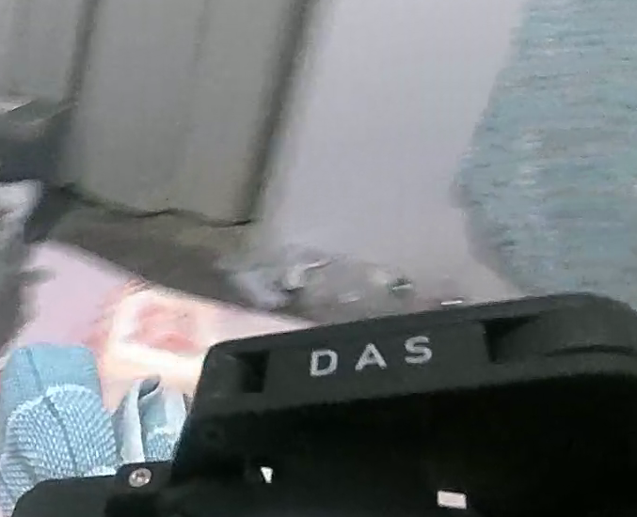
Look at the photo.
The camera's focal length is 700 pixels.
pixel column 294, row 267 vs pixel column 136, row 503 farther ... pixel column 294, row 267
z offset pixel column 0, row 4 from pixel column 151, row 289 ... 1.51 m
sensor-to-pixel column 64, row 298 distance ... 0.62 m
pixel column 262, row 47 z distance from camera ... 2.32 m
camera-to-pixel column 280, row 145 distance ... 2.35 m
